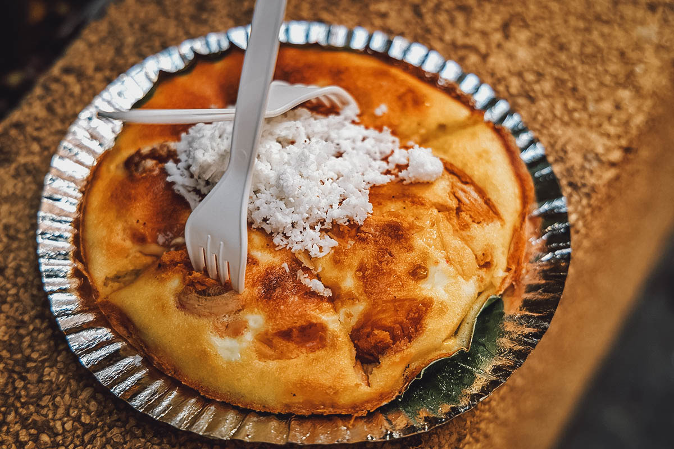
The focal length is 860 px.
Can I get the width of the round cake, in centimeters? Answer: Roughly 17.4 centimetres
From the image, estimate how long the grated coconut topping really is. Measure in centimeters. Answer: Roughly 10.8 centimetres
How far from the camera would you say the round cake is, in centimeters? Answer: Roughly 33.2 centimetres
